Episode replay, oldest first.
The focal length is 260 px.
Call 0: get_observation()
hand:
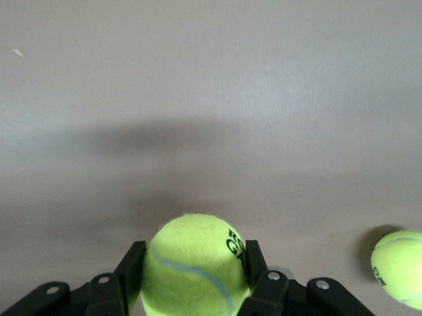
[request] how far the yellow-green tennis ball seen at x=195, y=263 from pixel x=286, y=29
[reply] around 21.7 centimeters
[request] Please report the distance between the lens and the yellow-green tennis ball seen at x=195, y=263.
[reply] around 12.2 centimeters
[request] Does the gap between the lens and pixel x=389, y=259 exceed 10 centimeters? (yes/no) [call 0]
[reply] yes
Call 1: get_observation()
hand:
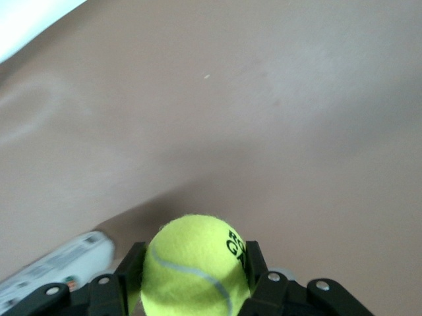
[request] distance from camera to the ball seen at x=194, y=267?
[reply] around 12.3 centimeters
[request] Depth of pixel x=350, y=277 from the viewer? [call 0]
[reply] around 27.6 centimeters
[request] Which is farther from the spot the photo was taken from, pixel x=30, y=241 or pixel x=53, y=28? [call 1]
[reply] pixel x=30, y=241
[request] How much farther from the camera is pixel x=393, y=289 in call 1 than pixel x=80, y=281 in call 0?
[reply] 13.0 centimeters
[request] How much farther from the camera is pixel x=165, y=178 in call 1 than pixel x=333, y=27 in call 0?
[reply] 18.4 centimeters
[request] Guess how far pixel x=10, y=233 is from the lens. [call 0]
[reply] around 26.9 centimeters
